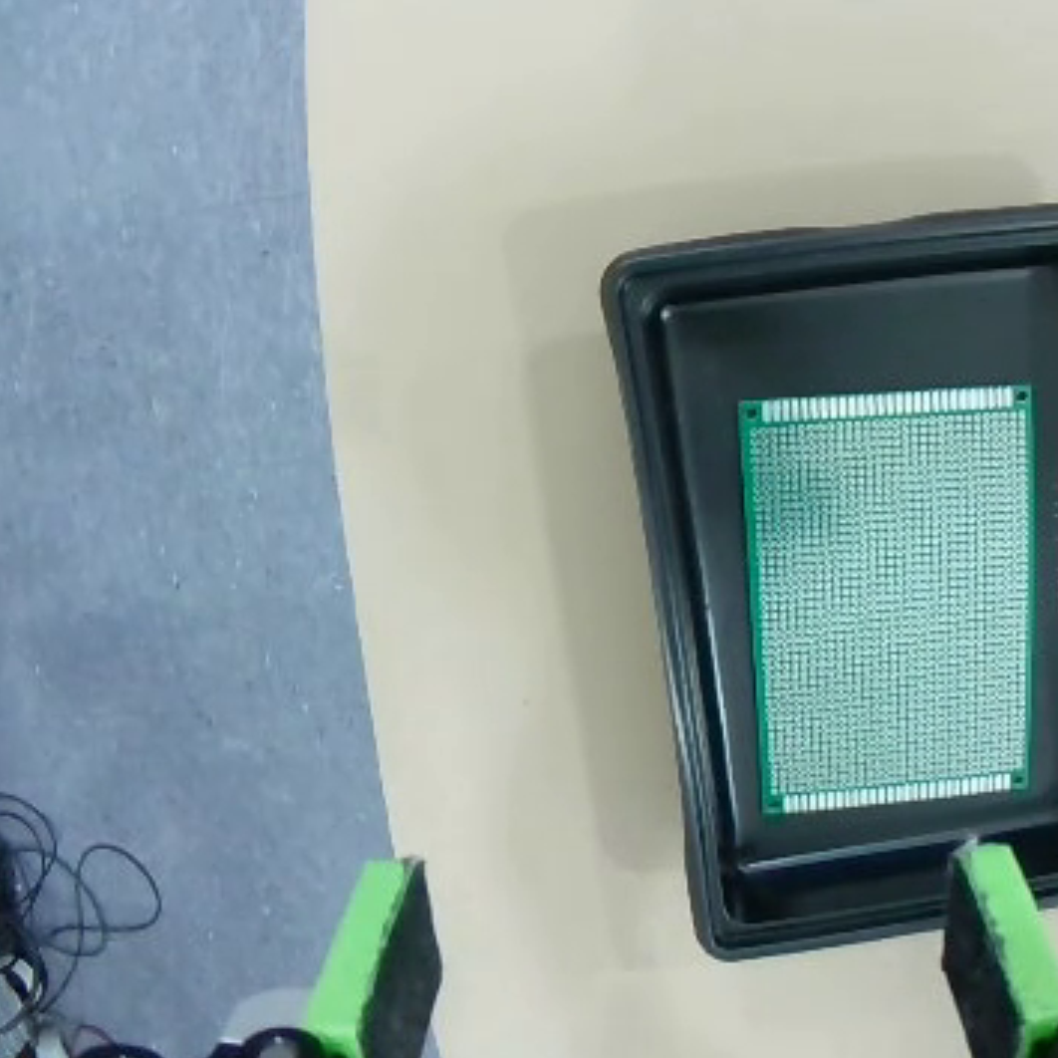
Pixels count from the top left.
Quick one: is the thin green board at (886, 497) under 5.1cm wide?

Nope

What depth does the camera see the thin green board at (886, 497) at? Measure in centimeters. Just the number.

28.4

